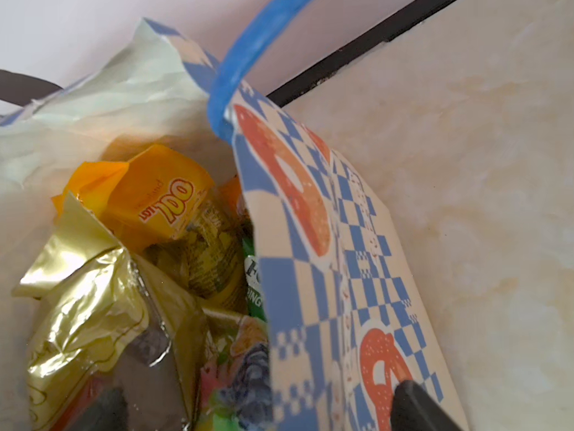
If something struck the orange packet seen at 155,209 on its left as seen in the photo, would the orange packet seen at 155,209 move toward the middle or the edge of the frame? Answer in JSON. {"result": "the middle"}
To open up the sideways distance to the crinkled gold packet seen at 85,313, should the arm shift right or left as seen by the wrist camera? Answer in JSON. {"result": "right"}
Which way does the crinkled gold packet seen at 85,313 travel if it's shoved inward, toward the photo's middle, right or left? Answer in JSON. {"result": "right"}
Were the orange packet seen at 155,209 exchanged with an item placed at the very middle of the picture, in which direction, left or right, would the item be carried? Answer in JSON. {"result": "left"}
